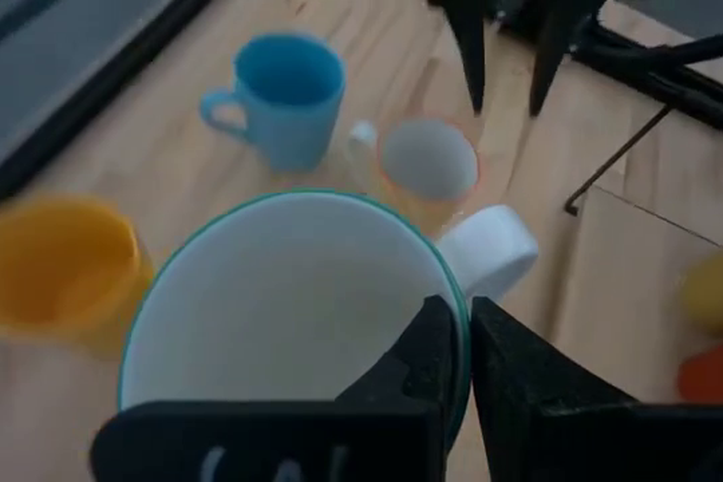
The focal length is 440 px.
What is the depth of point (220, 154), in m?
0.407
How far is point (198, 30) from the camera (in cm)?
46.2
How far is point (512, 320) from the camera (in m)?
0.090
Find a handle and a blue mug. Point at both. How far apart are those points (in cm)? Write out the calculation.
Handle: pixel (490, 248), depth ~ 12.2 cm
Blue mug: pixel (288, 93), depth ~ 41.7 cm
Difference across the image ~ 21.0 cm
Depth difference = 41.7 - 12.2 = 29.5 cm
Distance = sqrt(difference across the image**2 + depth difference**2) = sqrt(21.0**2 + 29.5**2) = 36.2 cm
